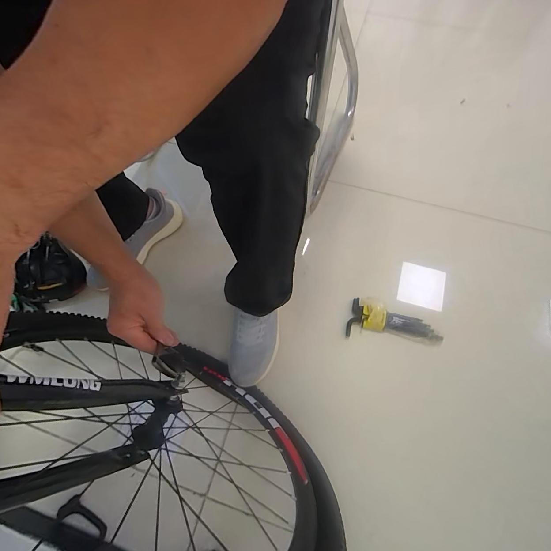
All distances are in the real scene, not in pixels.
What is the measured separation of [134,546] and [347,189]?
92.2 cm

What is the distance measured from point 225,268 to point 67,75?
23.55 inches

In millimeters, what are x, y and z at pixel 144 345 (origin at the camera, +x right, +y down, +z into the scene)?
(-185, 98, 388)

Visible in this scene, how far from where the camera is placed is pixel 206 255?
0.731 meters

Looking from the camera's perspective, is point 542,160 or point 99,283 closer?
point 99,283

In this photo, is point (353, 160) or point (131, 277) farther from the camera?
point (353, 160)

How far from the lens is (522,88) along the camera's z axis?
136.2 cm

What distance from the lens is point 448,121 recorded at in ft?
6.145

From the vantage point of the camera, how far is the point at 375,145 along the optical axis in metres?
2.281

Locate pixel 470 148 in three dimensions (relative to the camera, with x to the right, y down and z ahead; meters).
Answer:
(1.217, -0.793, 1.721)

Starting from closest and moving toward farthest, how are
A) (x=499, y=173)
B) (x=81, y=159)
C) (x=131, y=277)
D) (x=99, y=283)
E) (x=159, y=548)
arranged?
(x=81, y=159) < (x=131, y=277) < (x=159, y=548) < (x=99, y=283) < (x=499, y=173)

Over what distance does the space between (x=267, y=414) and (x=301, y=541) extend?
0.234 metres

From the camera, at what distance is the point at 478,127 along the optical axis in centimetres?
165.8

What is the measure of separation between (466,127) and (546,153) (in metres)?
0.746

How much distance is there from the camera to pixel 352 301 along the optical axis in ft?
2.134

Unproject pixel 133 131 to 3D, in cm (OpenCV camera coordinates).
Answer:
(-8.2, -8.4, 16.1)

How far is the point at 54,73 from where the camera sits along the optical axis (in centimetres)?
13.5

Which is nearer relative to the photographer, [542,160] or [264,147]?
[264,147]

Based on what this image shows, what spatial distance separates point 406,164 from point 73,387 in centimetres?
248.2

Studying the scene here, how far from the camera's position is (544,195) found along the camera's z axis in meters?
1.126

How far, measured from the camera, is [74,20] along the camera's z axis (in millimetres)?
133

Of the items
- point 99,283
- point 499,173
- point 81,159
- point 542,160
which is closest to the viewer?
point 81,159

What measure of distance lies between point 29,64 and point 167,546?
0.726 m
